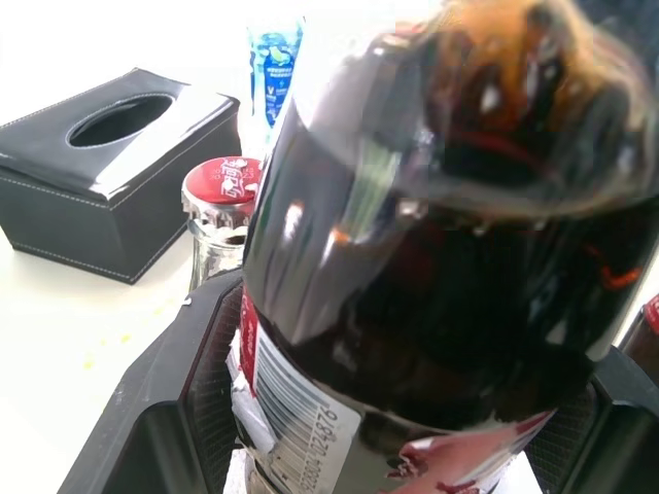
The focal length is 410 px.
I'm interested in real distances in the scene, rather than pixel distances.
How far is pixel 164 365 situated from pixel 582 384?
6.4cm

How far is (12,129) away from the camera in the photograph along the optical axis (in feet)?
1.064

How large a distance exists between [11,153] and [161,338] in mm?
332

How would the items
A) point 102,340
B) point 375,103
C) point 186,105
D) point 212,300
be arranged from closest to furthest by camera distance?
point 375,103 → point 212,300 → point 102,340 → point 186,105

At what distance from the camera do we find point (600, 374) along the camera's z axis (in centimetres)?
6.3

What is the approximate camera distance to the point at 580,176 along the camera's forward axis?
0.049 meters

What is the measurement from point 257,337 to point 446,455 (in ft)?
0.105

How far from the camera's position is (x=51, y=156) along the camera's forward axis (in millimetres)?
306

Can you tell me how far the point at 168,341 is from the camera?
66 millimetres

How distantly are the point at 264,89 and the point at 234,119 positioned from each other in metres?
0.098

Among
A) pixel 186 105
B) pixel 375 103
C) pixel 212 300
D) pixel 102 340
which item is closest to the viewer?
pixel 375 103

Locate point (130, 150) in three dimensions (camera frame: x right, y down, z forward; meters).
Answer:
(-0.160, -0.079, 0.323)

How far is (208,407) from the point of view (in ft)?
0.208

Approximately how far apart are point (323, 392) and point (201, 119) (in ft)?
1.189

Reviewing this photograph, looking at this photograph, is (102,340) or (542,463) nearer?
(542,463)

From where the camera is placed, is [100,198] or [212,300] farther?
[100,198]

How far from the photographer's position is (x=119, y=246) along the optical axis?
0.313 m

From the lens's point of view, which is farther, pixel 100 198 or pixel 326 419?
pixel 100 198

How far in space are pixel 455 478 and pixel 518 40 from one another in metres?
0.061

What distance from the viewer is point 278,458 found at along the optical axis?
2.52 inches

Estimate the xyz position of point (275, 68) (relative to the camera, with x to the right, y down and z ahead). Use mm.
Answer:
(-64, -213, 477)

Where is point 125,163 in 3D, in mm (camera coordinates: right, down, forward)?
(-158, -66, 311)

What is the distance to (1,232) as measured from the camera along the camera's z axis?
0.366 meters
